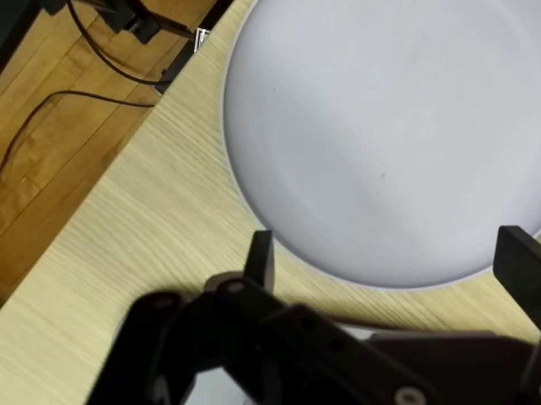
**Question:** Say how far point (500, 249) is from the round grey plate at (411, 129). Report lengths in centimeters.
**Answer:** 16.5 centimeters

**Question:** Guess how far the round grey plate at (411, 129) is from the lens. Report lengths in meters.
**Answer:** 0.299 meters

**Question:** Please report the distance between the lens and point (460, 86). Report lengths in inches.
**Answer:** 11.2 inches

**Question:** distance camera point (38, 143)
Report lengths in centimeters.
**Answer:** 117.7 centimeters

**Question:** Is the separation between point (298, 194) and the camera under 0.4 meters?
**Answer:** yes

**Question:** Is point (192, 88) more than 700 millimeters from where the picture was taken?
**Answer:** no

